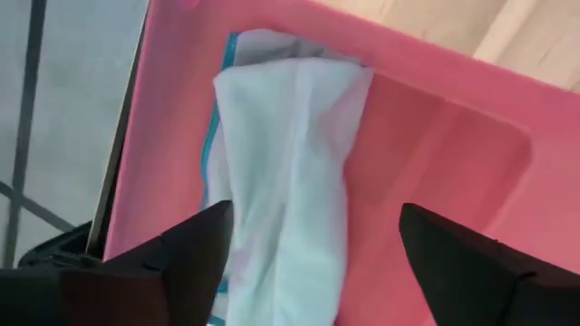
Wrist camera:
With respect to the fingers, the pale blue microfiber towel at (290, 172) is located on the left.
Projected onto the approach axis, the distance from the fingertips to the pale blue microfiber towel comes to 42 millimeters.
